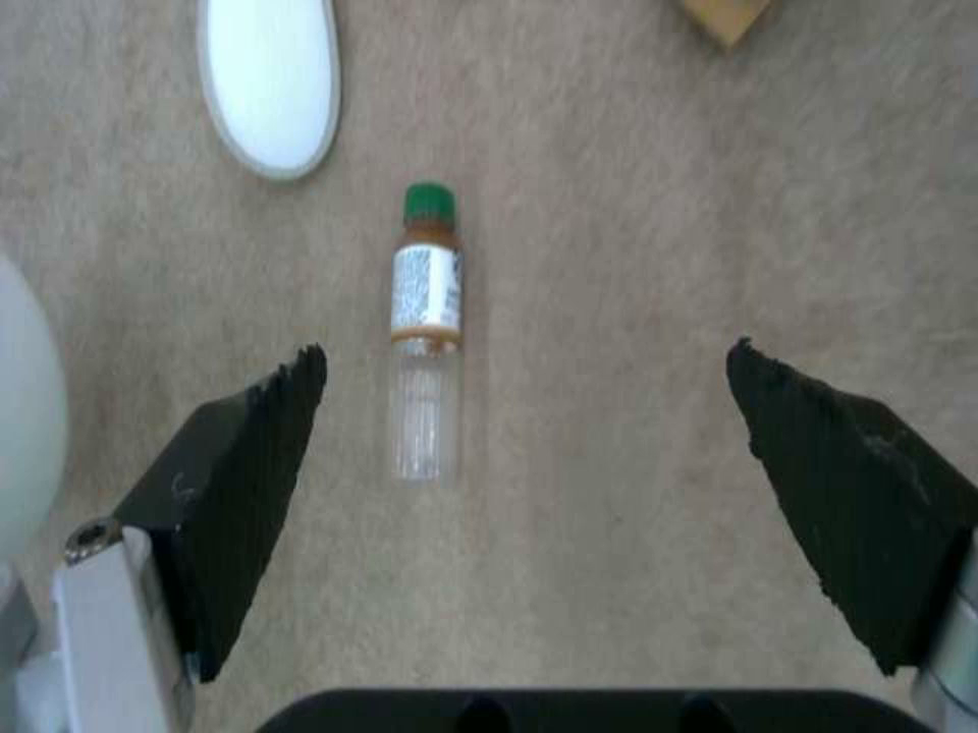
| the bottle at (426, 283) - width | 5.1 cm |
